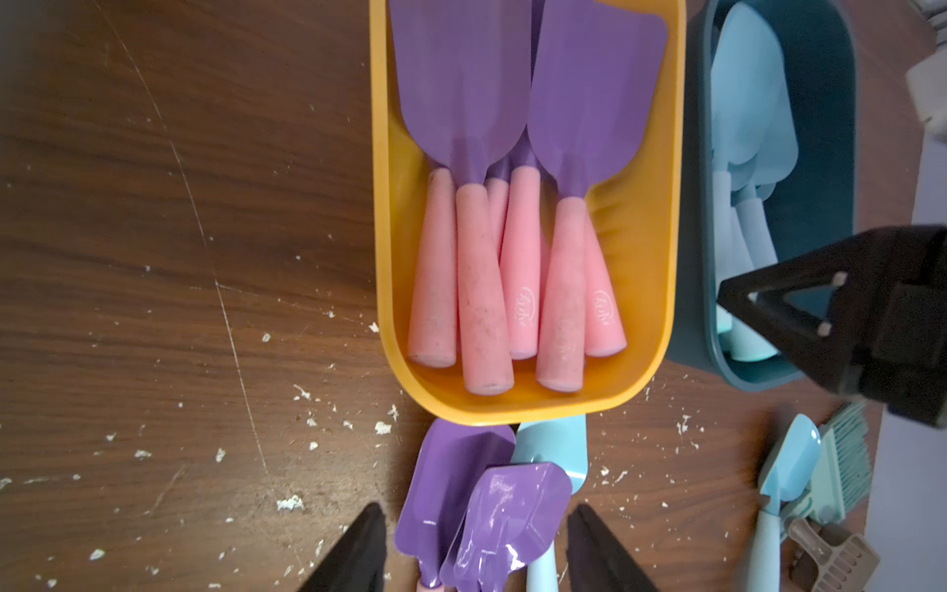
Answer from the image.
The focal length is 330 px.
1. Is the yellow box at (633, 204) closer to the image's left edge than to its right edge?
No.
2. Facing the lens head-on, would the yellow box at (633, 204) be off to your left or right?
Left.
